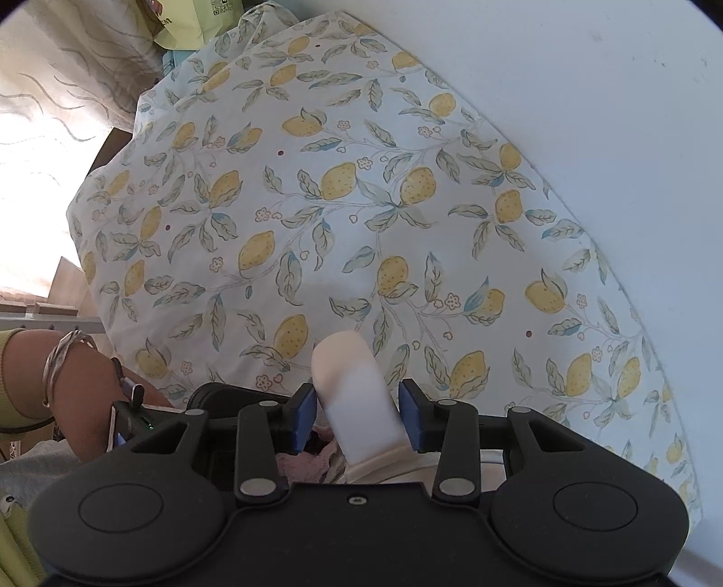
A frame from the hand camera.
The white wall at 587,113 has a depth from the camera of 19.4 centimeters.
Relative to the camera, the lemon-print tablecloth at 316,203 sits at a depth of 31.2 centimeters.
The estimated distance from the white wall at 587,113 to the lemon-print tablecloth at 316,203 is 27.0 centimeters.
The distance between the camera and the point at 244,122 comes out to 32.9 centimeters.
The point at 546,334 lies at roughly 28.2 centimeters from the camera.
The direct distance between the point at 518,182 and the point at 244,122 works out to 31.4 centimeters.
The 3D distance between the point at 173,65 and the point at 319,303 comes to 64.5 centimeters.
Looking through the camera, the point at 517,363 is about 28.2 centimeters away.
